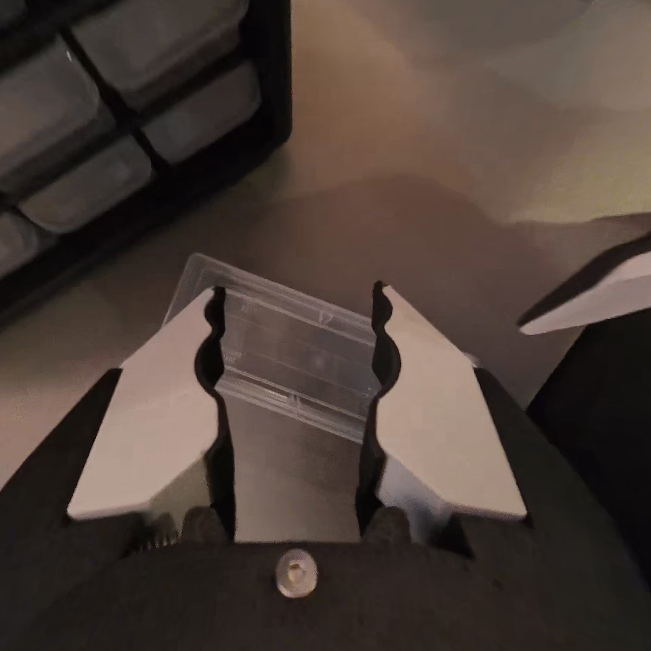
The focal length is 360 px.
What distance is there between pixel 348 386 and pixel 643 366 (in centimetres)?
18.5

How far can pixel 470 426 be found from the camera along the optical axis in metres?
0.078

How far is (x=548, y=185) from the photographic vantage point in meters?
0.224

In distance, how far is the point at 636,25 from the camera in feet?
0.778

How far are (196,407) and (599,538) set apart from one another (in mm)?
76

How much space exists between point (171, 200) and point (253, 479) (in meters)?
0.157

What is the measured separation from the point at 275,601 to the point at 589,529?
0.168 feet

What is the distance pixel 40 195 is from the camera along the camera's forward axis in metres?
0.135

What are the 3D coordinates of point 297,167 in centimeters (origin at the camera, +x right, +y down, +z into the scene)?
(-1.8, -9.5, 21.1)

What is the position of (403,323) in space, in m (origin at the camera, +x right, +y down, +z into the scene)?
(0.023, -0.001, 0.110)

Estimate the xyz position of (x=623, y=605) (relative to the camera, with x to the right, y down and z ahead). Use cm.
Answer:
(4.1, 3.9, 5.3)

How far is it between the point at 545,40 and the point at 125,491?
0.316m

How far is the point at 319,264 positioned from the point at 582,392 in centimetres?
17.5

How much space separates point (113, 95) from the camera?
125mm

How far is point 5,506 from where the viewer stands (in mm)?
57

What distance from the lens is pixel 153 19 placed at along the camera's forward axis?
0.343 feet

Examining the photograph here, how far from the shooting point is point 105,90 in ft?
0.396

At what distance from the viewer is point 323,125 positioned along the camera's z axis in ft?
0.704
